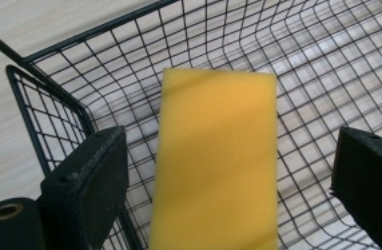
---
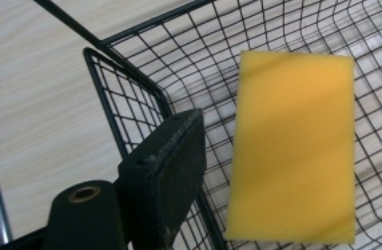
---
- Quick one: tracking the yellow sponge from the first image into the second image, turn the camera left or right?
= right
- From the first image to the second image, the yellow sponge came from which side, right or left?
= left
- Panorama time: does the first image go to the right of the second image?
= yes
